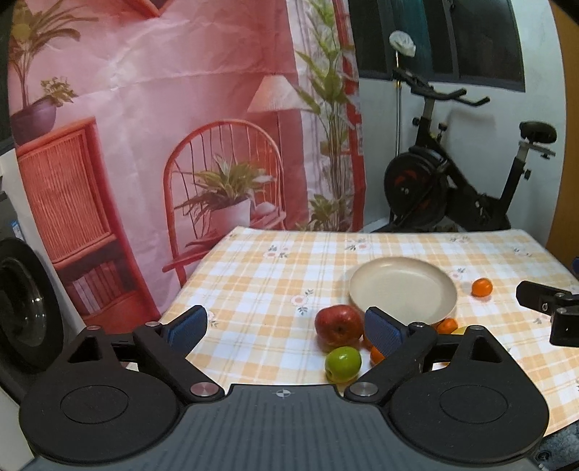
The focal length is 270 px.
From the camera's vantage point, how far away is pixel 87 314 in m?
0.549

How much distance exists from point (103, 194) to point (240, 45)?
0.556m

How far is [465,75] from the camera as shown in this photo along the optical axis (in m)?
1.168

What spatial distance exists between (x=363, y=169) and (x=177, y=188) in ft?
2.812

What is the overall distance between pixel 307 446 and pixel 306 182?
0.982 metres

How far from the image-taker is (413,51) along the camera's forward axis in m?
1.339

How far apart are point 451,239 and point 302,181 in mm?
560

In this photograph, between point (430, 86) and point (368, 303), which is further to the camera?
point (430, 86)

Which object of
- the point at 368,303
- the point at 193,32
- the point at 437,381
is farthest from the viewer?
the point at 193,32

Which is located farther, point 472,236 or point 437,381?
point 472,236

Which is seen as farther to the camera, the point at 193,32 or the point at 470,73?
the point at 470,73

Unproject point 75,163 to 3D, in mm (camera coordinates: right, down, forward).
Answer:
(-462, -182, 448)

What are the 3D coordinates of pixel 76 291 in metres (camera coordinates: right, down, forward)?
(-0.514, 0.114, 0.519)

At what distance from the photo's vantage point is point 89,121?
439 millimetres

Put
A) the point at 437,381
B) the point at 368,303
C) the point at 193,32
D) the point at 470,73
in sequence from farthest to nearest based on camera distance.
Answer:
the point at 470,73
the point at 193,32
the point at 368,303
the point at 437,381

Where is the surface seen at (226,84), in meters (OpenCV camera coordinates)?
(-0.161, -0.448, 0.646)

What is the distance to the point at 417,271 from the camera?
48.3 cm

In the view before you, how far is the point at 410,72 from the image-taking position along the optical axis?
3.942 ft

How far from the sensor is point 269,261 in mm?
602

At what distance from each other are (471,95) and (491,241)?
115.9 cm

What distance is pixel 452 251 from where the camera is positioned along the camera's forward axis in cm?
54.7

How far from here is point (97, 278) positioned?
0.556 metres

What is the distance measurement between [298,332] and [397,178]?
1.417m
